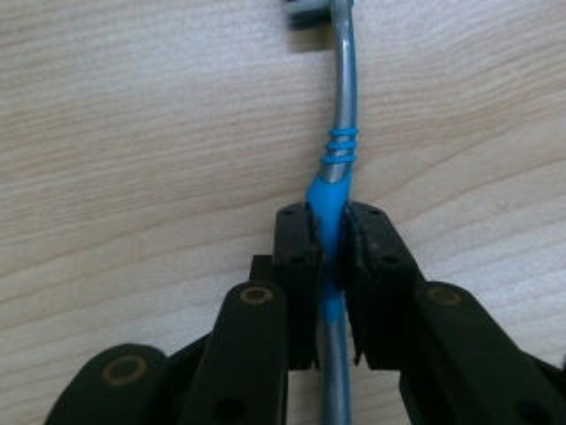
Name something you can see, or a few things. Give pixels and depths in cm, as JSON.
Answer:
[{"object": "grey toothbrush", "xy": [340, 133], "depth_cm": 8.6}]

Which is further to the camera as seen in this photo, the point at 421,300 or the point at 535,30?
the point at 535,30

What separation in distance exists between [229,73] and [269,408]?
3.52 inches

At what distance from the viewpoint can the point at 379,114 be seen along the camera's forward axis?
0.108 metres

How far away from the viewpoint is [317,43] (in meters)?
0.107

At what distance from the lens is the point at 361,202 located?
0.100 m

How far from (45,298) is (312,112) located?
9.8 centimetres

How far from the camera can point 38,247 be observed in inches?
4.60

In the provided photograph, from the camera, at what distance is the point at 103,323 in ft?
0.388

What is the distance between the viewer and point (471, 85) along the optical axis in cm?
10.6

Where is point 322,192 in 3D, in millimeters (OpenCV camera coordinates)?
(9, -5, 89)

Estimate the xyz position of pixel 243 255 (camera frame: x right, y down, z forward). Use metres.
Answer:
(-0.012, 0.013, 0.114)

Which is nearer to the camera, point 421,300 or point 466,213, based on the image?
point 421,300

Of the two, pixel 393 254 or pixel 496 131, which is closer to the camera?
pixel 393 254

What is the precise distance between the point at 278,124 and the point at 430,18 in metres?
0.051

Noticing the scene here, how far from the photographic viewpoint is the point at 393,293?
0.239 feet

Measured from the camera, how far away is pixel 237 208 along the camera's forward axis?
0.113 m

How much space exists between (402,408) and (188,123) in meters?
0.106
